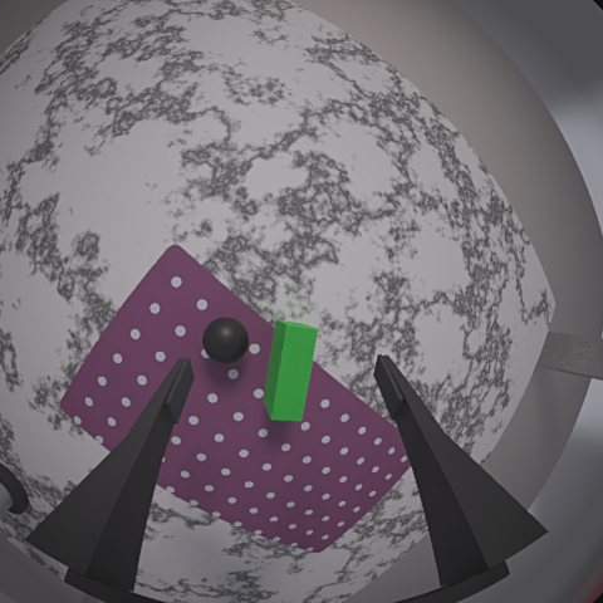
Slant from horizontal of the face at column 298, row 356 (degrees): 0
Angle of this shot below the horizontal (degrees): 74
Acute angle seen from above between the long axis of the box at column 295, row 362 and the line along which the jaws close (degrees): 80
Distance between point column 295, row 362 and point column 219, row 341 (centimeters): 6
